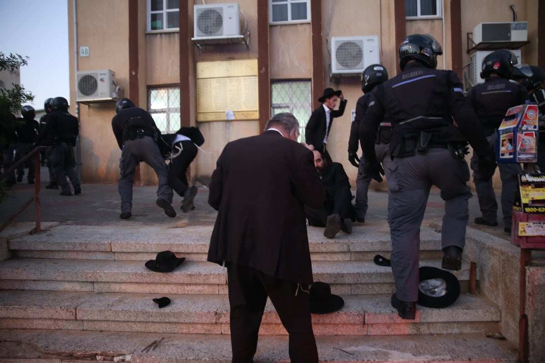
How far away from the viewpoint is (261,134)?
2.58m

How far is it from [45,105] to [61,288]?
6.87 metres

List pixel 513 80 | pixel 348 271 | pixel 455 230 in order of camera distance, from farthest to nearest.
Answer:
pixel 513 80, pixel 348 271, pixel 455 230

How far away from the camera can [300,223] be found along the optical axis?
2.49 meters

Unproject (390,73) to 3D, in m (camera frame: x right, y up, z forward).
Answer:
(2.97, 2.70, 9.80)

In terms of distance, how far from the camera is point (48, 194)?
8297mm

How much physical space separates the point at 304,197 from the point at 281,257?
0.41 m

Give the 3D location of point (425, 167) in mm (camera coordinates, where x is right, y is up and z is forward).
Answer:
(1179, 110, 3018)

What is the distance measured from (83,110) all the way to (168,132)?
2.33 metres

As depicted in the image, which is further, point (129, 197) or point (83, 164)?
point (83, 164)

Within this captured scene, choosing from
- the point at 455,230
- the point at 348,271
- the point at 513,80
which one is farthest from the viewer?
the point at 513,80

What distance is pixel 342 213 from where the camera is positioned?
14.7ft

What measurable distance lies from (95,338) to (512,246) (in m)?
3.60

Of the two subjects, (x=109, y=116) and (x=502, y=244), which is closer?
(x=502, y=244)

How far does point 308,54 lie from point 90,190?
6320mm

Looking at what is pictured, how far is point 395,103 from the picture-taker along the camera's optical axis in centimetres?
312

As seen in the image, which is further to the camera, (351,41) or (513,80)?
(351,41)

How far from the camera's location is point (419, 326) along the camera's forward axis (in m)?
3.24

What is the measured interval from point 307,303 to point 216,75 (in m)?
8.71

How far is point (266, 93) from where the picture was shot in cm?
984

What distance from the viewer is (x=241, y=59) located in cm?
1016

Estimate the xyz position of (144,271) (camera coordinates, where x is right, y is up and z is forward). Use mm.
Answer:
(-1238, -868, 3787)

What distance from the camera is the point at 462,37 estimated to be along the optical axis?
31.9 feet
